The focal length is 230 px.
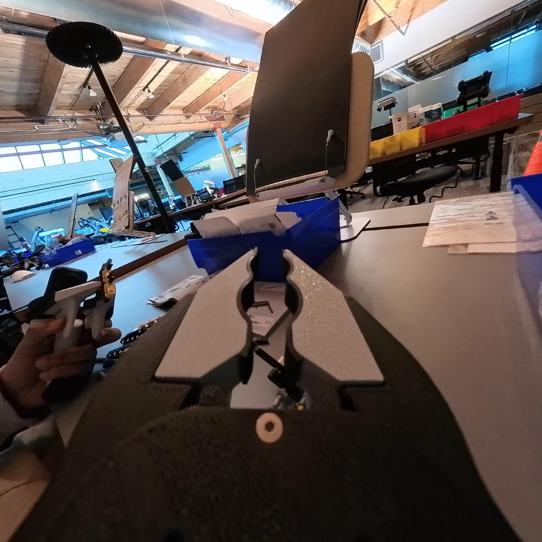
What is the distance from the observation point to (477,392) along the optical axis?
6.50 inches

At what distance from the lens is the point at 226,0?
2473 millimetres

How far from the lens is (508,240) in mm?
327

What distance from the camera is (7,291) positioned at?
46.52 inches

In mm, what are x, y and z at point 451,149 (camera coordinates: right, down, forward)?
(1137, -763, 1432)

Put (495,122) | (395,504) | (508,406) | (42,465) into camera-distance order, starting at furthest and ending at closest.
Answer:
1. (495,122)
2. (42,465)
3. (508,406)
4. (395,504)

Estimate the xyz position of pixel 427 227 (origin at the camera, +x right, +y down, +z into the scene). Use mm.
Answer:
(307, -85, 445)

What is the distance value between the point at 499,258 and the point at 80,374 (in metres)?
0.57

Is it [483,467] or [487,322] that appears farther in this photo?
[487,322]

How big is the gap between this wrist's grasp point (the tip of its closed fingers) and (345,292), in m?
0.21

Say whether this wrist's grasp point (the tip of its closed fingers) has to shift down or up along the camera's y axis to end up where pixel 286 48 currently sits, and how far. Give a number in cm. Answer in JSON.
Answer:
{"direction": "up", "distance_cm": 51.3}

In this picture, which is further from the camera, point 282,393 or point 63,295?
point 63,295

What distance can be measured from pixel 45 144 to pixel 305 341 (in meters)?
7.42

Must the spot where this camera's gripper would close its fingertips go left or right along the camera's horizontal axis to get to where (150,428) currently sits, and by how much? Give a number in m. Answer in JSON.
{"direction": "left", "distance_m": 0.026}

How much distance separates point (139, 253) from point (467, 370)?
1138mm

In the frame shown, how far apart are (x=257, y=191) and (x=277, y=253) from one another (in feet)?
0.92

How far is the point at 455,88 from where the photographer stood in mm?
4858

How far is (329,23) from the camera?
45.5cm

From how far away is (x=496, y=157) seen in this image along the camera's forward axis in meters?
1.42

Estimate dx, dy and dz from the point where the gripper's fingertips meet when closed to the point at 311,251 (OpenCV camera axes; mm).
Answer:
(72, -20, 251)

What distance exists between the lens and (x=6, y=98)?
3.98m

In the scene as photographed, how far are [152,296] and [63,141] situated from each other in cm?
674.2

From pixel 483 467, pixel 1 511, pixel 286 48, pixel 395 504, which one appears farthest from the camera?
pixel 286 48

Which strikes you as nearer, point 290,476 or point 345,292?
point 290,476

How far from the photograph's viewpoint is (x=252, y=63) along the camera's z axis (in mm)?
4878

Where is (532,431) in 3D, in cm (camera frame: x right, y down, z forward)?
(15.9, 9.7, 13.8)

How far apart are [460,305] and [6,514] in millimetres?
483
